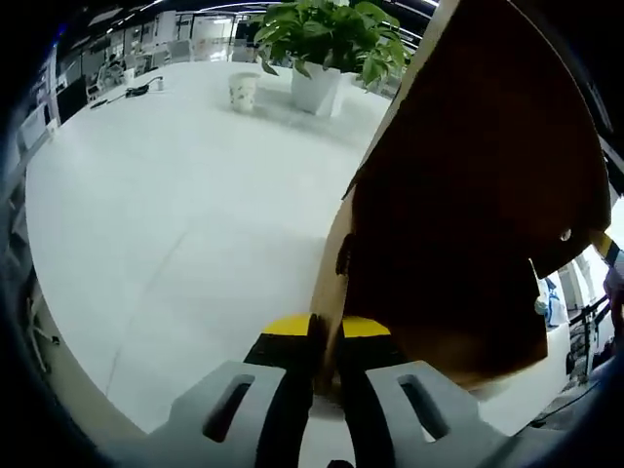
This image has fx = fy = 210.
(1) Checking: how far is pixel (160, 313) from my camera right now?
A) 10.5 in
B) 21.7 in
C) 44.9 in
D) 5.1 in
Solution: D
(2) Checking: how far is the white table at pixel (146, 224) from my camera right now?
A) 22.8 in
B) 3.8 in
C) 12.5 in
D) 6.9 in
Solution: D
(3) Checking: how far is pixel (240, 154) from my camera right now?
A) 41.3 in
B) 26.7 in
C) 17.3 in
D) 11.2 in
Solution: D
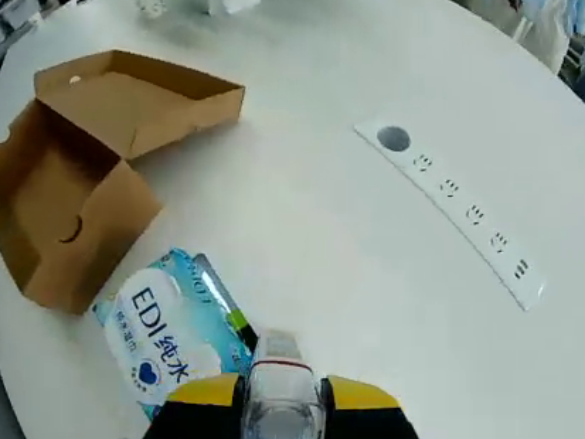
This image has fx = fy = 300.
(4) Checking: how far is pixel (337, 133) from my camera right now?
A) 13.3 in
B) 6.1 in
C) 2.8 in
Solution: A
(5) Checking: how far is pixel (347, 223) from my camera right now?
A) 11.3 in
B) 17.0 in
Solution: A
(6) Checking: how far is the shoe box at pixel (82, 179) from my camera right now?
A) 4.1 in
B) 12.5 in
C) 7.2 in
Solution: B
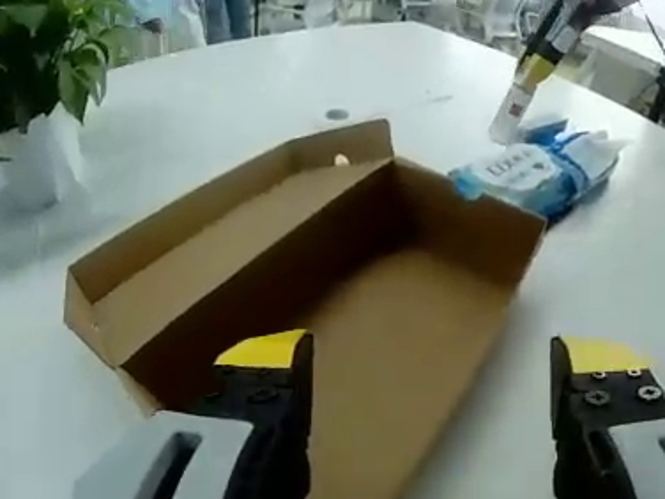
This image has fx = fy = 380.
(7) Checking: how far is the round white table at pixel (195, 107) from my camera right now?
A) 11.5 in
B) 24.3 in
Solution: B
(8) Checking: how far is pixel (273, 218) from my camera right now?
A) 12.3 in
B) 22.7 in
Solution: A
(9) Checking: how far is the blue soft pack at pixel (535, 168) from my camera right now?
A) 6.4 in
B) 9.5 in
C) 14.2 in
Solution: C
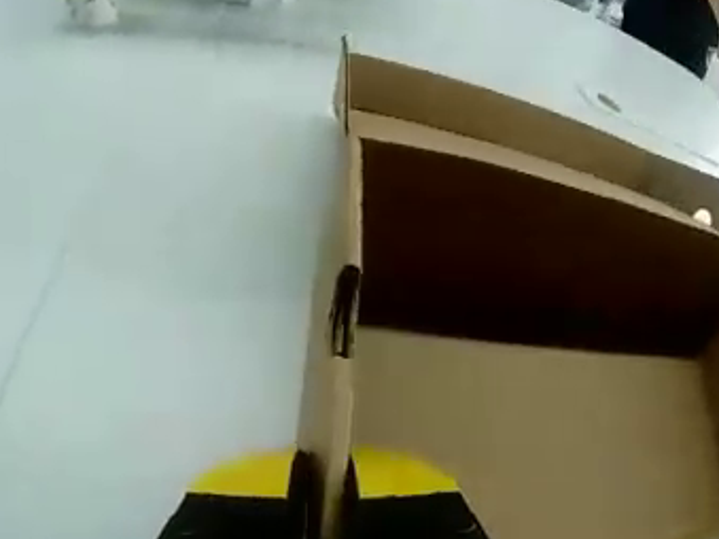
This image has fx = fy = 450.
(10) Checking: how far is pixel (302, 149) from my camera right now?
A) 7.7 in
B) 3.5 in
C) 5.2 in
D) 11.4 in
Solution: D
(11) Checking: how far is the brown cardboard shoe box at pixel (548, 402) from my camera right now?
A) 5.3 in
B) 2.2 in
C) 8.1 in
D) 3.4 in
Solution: C
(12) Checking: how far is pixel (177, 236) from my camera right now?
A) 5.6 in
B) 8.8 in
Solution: B
